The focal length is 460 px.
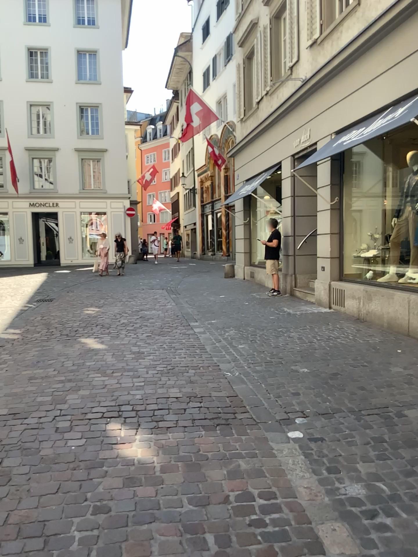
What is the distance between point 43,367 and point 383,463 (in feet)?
10.5

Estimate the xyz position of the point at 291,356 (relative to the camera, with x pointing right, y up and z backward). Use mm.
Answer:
(876, -857, -4961)

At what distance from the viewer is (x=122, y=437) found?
300 cm

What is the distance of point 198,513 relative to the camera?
2.18m

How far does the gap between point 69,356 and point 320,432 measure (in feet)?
9.38

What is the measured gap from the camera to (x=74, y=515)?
2.17 metres

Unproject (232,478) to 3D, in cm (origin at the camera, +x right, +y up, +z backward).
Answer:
(12, -109, -250)

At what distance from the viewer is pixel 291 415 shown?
341cm

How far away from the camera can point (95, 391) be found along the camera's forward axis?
12.7 ft

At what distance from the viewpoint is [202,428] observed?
316cm

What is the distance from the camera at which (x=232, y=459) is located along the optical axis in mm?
2719

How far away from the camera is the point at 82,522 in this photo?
2117 mm

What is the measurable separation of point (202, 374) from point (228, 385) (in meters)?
0.40

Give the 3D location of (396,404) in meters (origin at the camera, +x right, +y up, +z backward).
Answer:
(1.42, -0.97, -3.53)

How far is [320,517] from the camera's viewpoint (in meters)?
2.17

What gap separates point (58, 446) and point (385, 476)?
193 centimetres
